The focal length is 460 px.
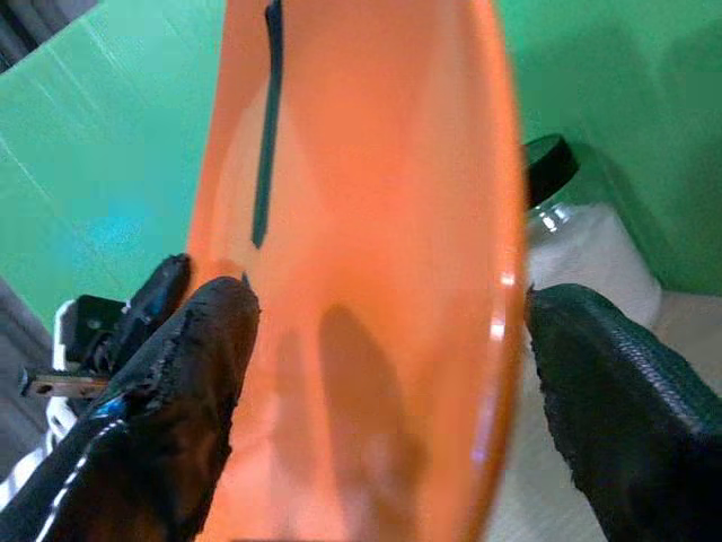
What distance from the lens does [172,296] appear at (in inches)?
10.11

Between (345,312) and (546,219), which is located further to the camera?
(546,219)

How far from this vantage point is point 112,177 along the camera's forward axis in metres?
0.471

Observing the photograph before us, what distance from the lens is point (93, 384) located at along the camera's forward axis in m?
0.246

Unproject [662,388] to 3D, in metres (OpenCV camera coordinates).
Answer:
(0.042, 0.017, 0.063)

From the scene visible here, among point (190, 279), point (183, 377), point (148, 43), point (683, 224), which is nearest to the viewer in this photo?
point (183, 377)

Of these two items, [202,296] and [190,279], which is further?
[190,279]

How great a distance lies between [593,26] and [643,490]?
0.308 m

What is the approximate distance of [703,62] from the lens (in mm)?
246

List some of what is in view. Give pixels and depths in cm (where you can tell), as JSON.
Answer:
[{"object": "plate", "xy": [373, 204]}, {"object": "black lid", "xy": [556, 169], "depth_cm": 32.5}]

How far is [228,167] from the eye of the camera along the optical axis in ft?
0.780

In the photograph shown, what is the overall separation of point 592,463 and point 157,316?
0.238 m

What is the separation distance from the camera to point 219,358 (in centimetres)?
7.7

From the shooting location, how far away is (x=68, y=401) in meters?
0.255

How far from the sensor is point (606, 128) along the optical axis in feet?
1.072

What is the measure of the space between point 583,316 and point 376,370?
0.164ft

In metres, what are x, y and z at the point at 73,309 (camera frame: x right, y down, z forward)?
(-0.201, 0.032, 0.317)

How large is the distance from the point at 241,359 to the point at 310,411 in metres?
0.045
